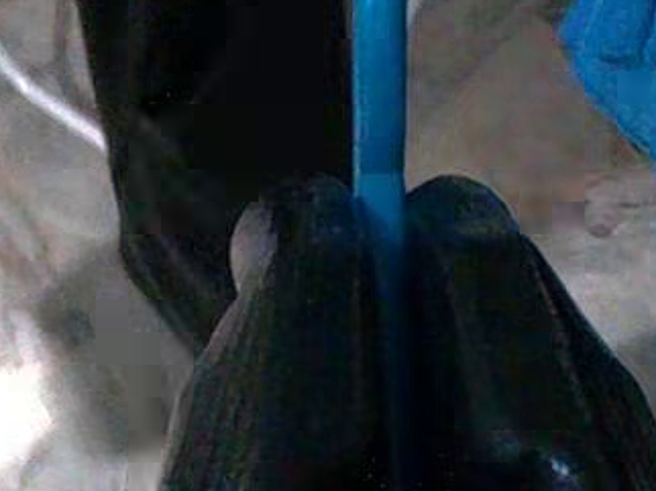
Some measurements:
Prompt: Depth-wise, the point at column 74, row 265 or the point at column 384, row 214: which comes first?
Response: I'd say the point at column 384, row 214.

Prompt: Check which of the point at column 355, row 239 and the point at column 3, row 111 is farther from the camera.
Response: Farther: the point at column 3, row 111

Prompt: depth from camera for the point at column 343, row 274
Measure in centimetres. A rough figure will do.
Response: 7 centimetres, roughly.

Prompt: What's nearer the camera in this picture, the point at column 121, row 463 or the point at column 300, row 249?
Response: Closer: the point at column 300, row 249

